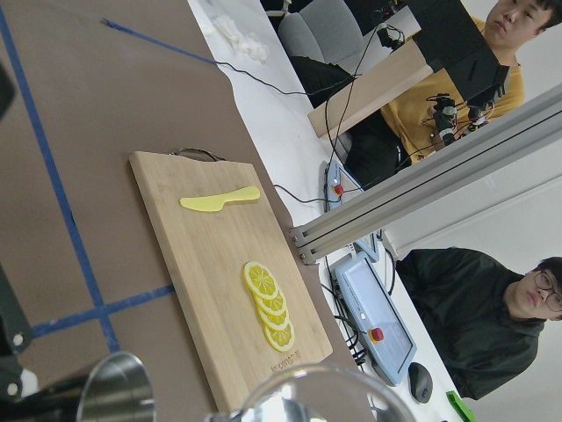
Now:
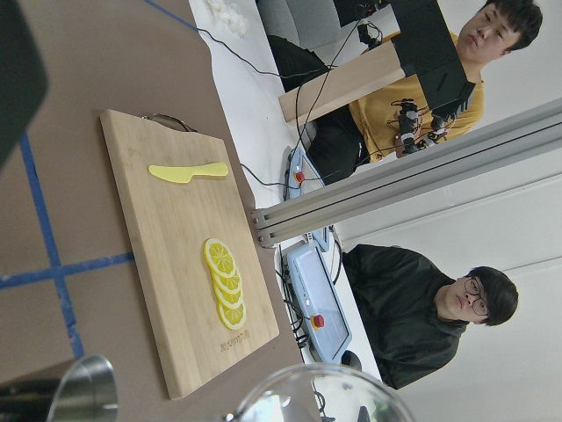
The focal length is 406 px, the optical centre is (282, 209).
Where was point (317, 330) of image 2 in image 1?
[377, 343]
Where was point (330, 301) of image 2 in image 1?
[387, 312]
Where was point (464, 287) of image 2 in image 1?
[534, 283]
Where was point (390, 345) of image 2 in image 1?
[462, 353]
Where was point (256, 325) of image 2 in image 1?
[307, 344]
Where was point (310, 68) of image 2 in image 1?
[335, 80]
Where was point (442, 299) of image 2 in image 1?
[512, 297]
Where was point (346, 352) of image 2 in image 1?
[412, 364]
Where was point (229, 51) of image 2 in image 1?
[252, 78]
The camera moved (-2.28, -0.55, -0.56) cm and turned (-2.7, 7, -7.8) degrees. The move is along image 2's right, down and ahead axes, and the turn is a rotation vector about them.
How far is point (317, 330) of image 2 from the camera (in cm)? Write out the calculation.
Same point in image 1: (377, 343)
Lens distortion: small
Corrected for the turn = (377, 343) rotated by (2.7, -7, 7.8) degrees = (308, 328)
Shift in x = 308 - 317 = -9 px, too small to triangulate
Estimated depth: about 96.7 cm
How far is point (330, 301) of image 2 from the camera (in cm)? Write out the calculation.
Same point in image 1: (387, 312)
Lens distortion: small
Corrected for the turn = (387, 312) rotated by (2.7, -7, 7.8) degrees = (322, 299)
Shift in x = 322 - 330 = -8 px, too small to triangulate
Estimated depth: about 110.5 cm
